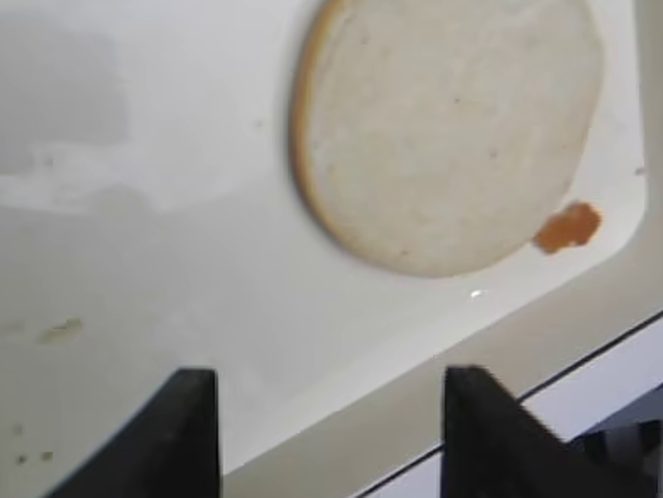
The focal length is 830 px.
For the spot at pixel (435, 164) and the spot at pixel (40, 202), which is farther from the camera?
spot at pixel (435, 164)

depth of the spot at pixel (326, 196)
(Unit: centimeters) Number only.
21.1

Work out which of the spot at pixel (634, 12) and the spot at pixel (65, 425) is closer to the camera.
spot at pixel (65, 425)

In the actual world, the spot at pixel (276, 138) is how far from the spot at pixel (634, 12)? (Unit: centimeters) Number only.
11.8

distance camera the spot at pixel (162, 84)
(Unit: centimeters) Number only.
18.7

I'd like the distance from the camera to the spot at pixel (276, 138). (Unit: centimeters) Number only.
20.7

